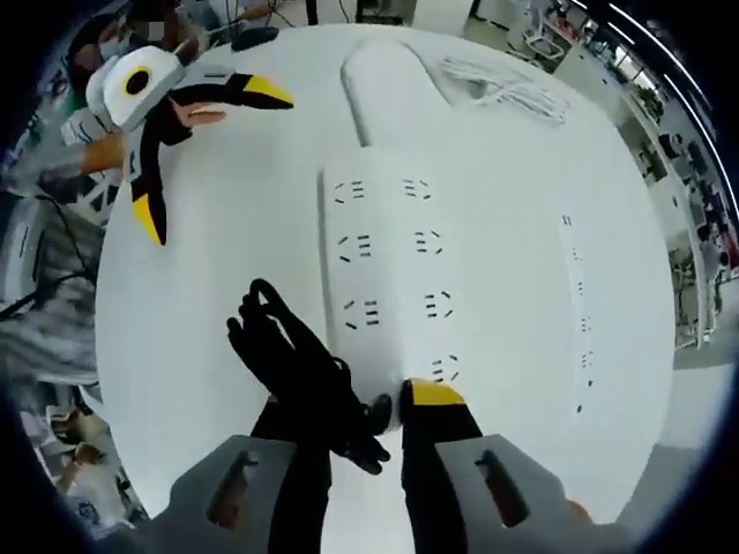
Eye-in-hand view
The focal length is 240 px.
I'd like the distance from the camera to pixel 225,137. 22.4 cm
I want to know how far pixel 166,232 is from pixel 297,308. 18.1 cm
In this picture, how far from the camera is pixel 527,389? 17.7 cm
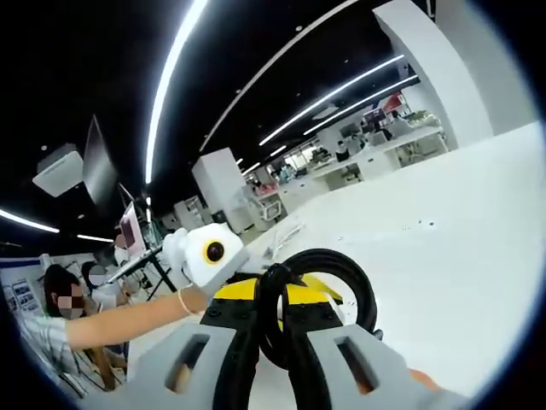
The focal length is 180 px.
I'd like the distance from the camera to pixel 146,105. 191.0 cm
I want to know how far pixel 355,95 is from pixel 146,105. 500.9 cm
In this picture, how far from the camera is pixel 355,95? 405.0 cm
